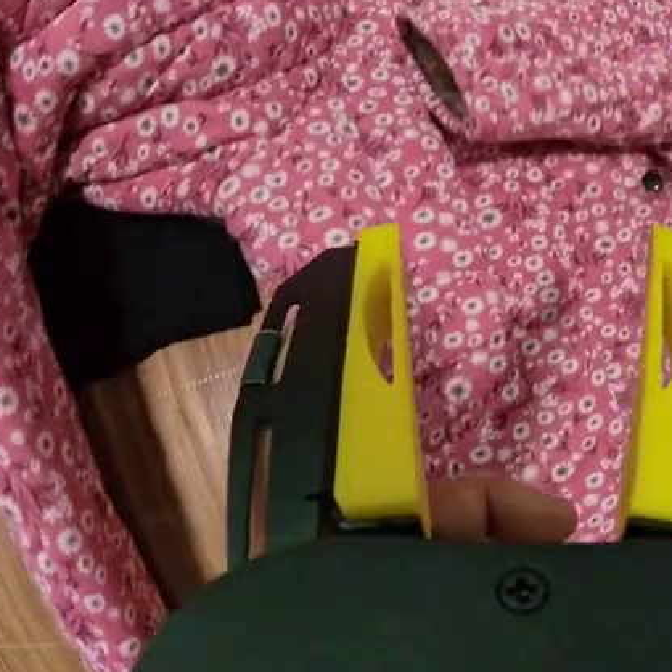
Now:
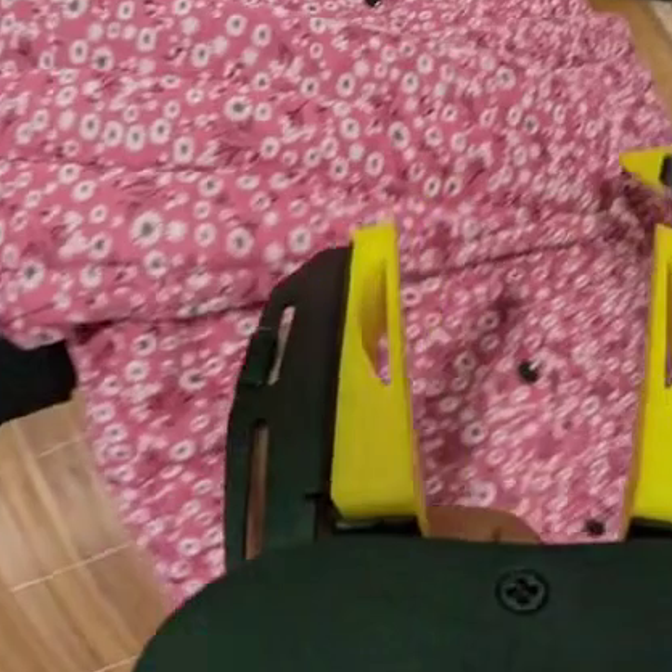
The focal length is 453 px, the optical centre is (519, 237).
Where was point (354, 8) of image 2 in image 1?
out of view
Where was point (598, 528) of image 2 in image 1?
out of view
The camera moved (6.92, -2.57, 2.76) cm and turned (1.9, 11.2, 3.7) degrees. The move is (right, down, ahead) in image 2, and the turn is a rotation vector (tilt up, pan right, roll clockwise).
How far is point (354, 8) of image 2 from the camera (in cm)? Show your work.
In image 1: out of view, so can't triangulate
Depth by eye: about 34.7 cm
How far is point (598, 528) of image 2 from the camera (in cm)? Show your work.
In image 1: out of view, so can't triangulate
Depth by eye: about 30.0 cm
